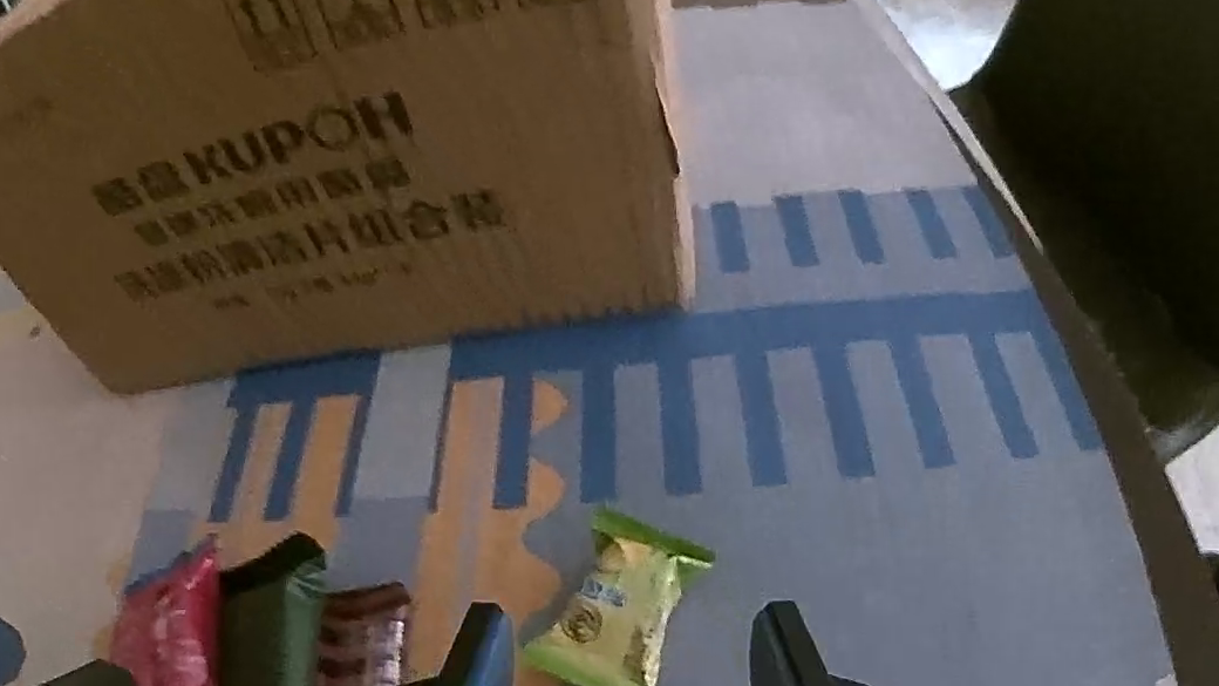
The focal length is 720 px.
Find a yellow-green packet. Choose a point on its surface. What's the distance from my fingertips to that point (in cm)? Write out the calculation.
Where the fingertips would meet: pixel (638, 626), depth ≈ 12.9 cm
Yellow-green packet: pixel (605, 643), depth ≈ 15.6 cm
Ahead = object depth - fingertip depth = 15.6 - 12.9 = 2.7 cm
Right of the fingertips ≈ -0.7 cm
Down from the fingertips ≈ 1.2 cm
Total distance = √(ahead² + right² + down²) = √(2.7² + (-0.7)² + 1.2²) = 3.0 cm
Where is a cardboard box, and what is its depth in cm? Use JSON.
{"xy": [351, 97], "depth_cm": 14.7}
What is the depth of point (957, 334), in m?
0.206
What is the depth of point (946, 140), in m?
0.261
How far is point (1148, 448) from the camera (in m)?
0.172
